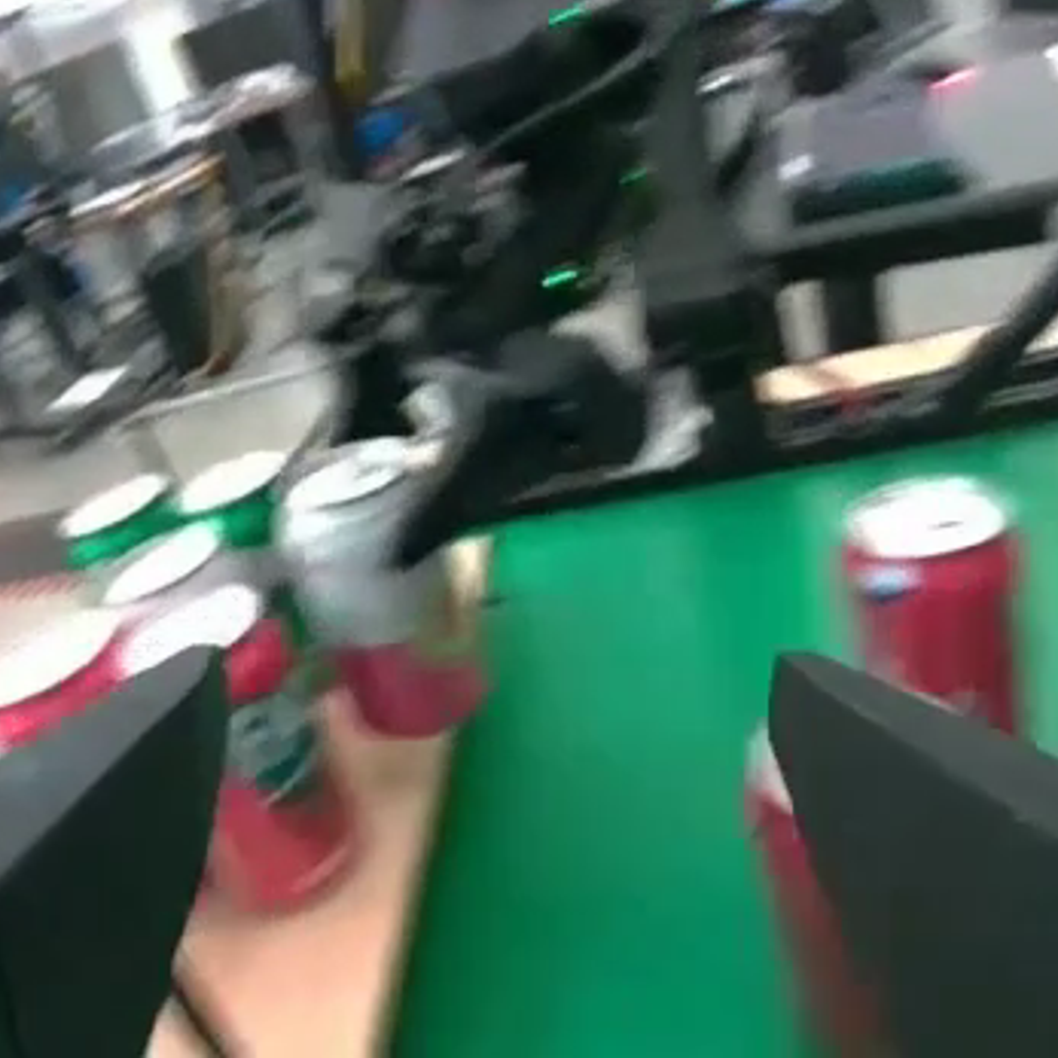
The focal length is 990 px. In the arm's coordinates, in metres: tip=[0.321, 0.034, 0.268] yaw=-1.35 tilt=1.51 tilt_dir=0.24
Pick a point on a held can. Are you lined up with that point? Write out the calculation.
Held can: pixel (352, 547)
Going straight down, the gripper lands: below the picture
Gap right in the picture ≈ -0.063 m
Gap up in the picture ≈ 0.256 m
Picture right, in the arm's axes = (cos(yaw), sin(yaw)) = (cos(-1.35), sin(-1.35)) = (0.219, -0.976)
Picture up, in the arm's axes = (-sin(yaw), cos(yaw)) = (0.976, 0.219)
Move = gap right · picture right + gap up · picture up = -0.063 · (0.219, -0.976) + 0.256 · (0.976, 0.219) = (0.236, 0.118) m
Goal = tip + move = (0.321, 0.034) + (0.236, 0.118) = (0.557, 0.152) m
Distance to move = √(0.236² + 0.118²) = 0.264 m
Lined up (within 0.02 m)? 0.264 ≥ 0.02, so no
